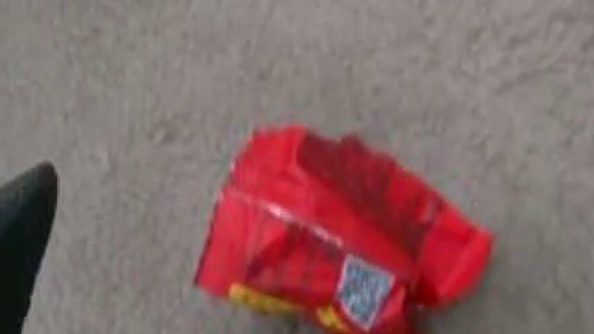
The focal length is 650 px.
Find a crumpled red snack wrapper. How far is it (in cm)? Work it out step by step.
Pixel: (334, 252)
Edge pixels: (222, 187), (459, 298)
Apparent size = √((459 - 222)² + (298 - 187)²) = 262 px
True size ≈ 7.1 cm
Distance from the camera = focal length · true size / apparent size = 650 · 7.1 / 262 = 17.6 cm
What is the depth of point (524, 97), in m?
0.213
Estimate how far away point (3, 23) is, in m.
0.237
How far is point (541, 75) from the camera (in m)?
0.214
